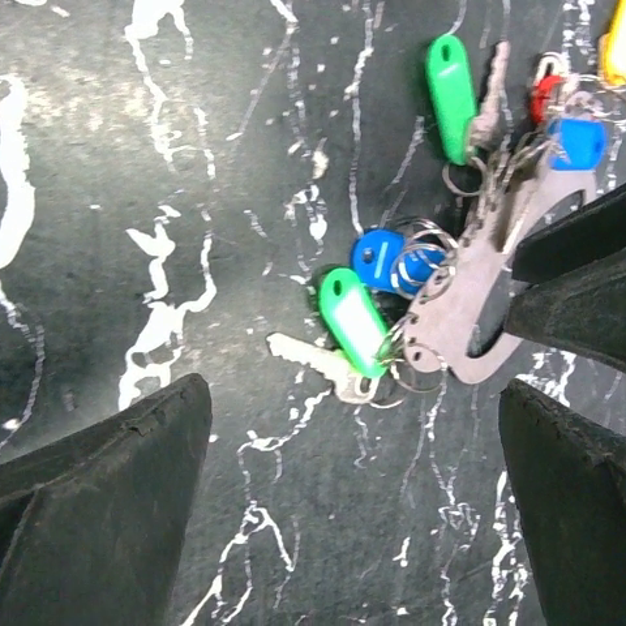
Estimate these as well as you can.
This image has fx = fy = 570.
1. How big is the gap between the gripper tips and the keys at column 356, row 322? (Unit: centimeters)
The keys at column 356, row 322 is 6.4cm away.
